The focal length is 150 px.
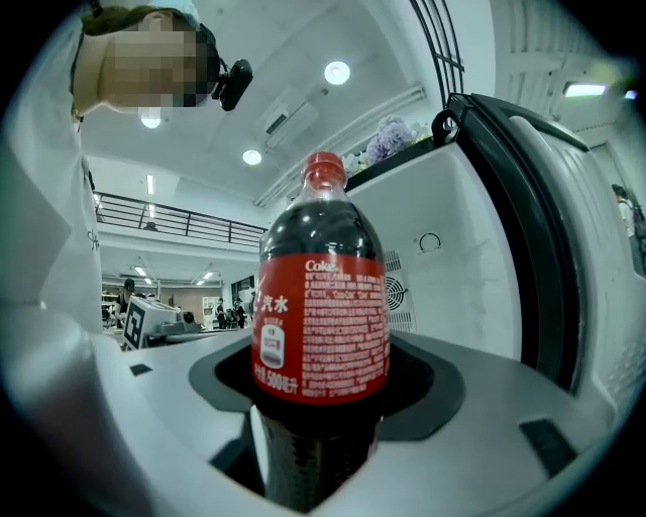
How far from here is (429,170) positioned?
5.91 inches

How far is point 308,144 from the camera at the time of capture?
3.79 meters

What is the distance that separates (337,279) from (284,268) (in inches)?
0.91

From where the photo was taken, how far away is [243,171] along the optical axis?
13.649 feet

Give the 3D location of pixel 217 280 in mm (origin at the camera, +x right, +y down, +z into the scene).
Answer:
(-4287, 1091, 5363)

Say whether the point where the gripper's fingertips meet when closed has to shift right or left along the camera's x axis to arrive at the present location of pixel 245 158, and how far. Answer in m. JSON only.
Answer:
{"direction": "left", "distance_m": 2.205}

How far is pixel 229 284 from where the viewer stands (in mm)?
5707

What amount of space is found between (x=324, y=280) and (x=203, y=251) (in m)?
4.48

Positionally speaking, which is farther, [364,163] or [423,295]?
[423,295]

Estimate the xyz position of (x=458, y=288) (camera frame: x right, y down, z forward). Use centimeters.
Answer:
(28.2, 7.4, 25.3)

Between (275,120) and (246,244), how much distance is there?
340.0 centimetres

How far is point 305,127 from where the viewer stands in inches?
126.06

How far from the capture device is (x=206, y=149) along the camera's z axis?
312.6 cm

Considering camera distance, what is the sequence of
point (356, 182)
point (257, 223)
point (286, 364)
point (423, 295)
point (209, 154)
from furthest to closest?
1. point (257, 223)
2. point (209, 154)
3. point (423, 295)
4. point (356, 182)
5. point (286, 364)

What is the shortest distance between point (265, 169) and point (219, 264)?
3.31 metres

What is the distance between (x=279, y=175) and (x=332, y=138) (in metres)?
2.12

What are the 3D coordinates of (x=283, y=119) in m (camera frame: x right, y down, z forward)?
(-0.893, -2.924, 2.641)

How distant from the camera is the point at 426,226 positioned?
299 mm

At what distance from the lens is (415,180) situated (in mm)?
168

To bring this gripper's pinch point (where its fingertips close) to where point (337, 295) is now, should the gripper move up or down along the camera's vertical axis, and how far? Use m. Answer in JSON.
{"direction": "up", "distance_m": 0.036}

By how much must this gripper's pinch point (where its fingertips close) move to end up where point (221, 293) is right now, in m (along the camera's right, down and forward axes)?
(-4.313, 1.644, 5.508)

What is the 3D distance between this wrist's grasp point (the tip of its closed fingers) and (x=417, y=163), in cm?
20.3

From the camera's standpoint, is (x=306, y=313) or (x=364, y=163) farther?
(x=364, y=163)

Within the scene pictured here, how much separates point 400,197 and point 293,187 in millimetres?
5112

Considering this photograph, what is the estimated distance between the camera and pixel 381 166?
0.18 m

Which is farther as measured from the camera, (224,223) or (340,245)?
(224,223)

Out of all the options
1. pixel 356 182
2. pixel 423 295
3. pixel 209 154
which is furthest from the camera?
pixel 209 154
